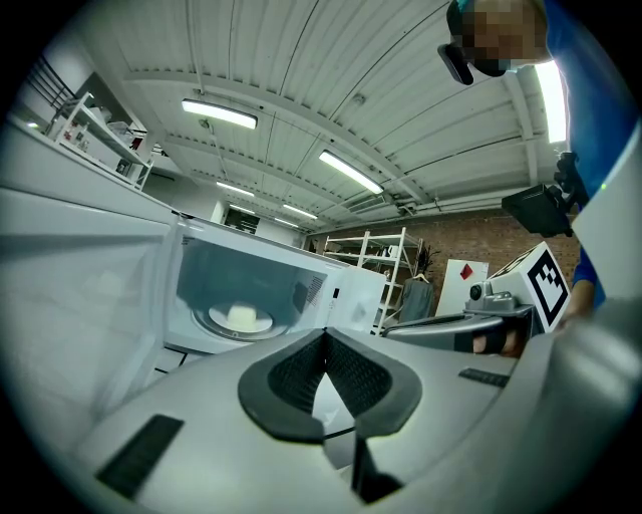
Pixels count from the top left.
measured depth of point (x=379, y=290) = 0.3 m
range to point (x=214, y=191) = 4.0 m
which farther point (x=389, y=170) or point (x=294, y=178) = point (x=294, y=178)
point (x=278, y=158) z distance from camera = 2.9 m
